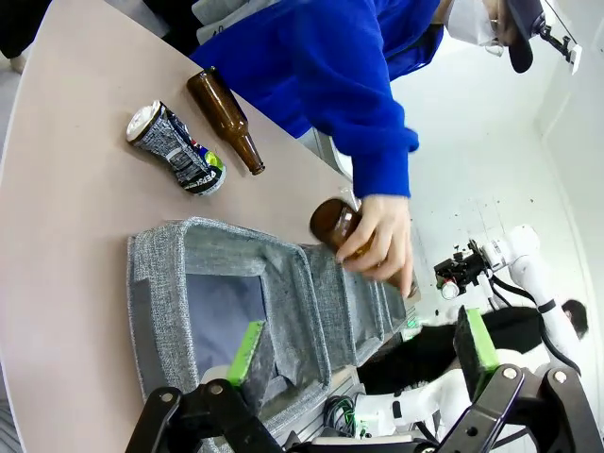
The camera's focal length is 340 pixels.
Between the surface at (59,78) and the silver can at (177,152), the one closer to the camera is the surface at (59,78).
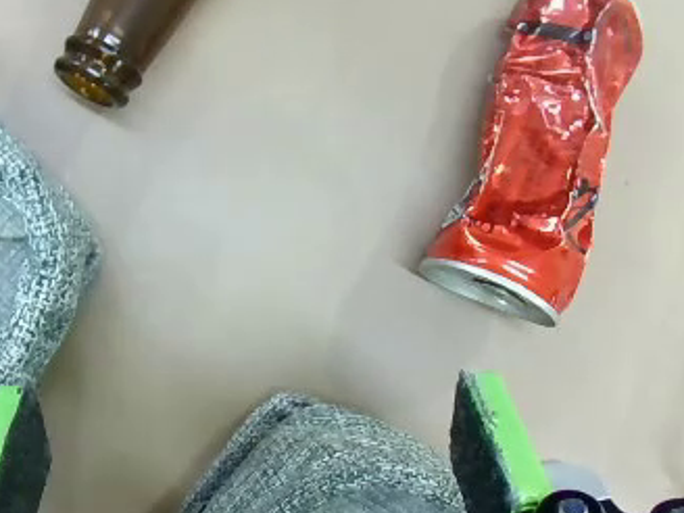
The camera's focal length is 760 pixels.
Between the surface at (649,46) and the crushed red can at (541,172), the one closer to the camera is the crushed red can at (541,172).
